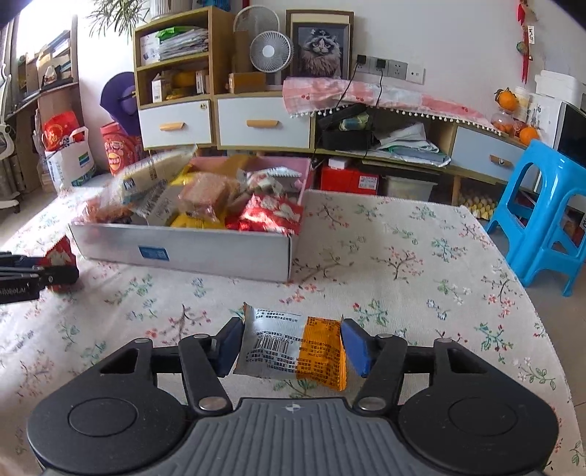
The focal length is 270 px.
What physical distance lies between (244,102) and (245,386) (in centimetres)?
99.4

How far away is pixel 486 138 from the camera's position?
780 mm

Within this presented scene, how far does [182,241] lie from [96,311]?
10.5 centimetres

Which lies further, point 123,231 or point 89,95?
point 89,95

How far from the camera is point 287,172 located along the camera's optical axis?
11.36 inches

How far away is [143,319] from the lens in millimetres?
187

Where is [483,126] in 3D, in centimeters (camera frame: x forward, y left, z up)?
(75.4, -71.3, 50.0)

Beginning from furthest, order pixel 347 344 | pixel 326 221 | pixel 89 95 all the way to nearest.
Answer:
1. pixel 89 95
2. pixel 326 221
3. pixel 347 344

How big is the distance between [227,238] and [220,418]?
166 mm

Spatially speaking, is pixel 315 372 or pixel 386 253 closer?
pixel 315 372

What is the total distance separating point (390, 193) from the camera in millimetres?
1049

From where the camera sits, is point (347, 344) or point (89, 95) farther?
point (89, 95)

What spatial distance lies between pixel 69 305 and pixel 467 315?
36.8 cm

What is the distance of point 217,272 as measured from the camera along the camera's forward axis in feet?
0.746

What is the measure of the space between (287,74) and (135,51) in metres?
0.693

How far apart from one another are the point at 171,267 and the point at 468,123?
106.2cm

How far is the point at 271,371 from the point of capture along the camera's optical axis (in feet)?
0.393

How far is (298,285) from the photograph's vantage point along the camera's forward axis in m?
0.226

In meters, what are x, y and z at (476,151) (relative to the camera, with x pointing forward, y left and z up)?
(0.826, -0.707, 0.416)

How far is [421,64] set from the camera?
88.2cm

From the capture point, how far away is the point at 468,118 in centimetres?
77.0

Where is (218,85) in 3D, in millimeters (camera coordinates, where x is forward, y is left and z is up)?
(884, 301, 683)

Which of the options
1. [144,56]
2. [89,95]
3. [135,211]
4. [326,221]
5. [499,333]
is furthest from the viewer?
[89,95]
